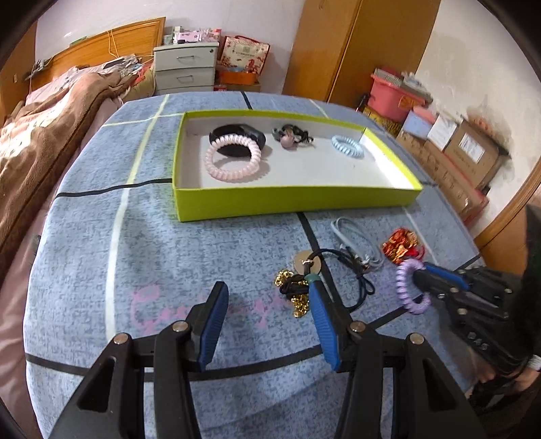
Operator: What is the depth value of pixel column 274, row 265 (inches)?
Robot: 5.8 inches.
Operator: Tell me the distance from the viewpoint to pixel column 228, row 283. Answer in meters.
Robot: 0.132 meters.
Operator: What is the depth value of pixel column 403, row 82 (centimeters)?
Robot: 73.4 centimeters.
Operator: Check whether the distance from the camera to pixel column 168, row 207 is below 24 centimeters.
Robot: Yes.
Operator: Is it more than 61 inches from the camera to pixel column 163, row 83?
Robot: No.
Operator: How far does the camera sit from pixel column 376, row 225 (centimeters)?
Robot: 19.7 centimeters.
